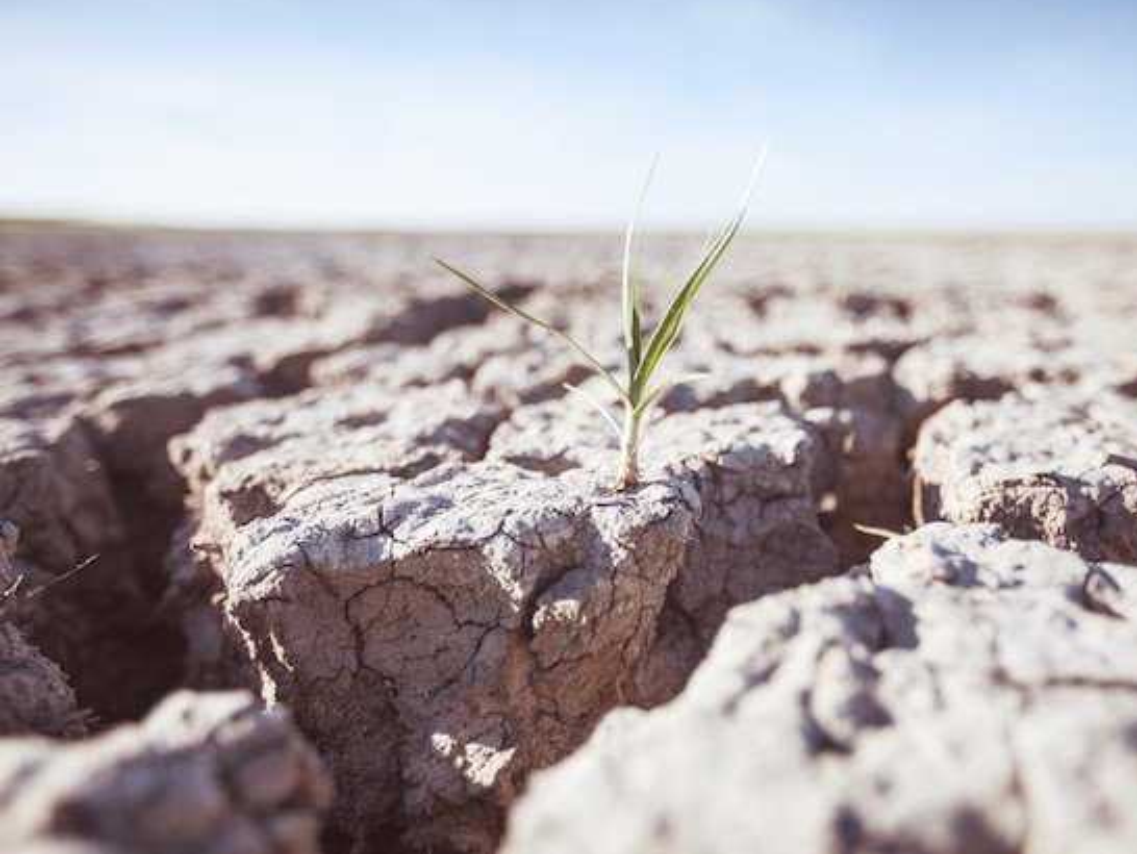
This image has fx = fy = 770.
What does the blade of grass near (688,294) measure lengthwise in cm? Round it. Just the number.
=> 7
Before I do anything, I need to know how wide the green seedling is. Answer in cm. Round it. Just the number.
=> 7
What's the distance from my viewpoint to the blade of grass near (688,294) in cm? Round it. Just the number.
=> 19
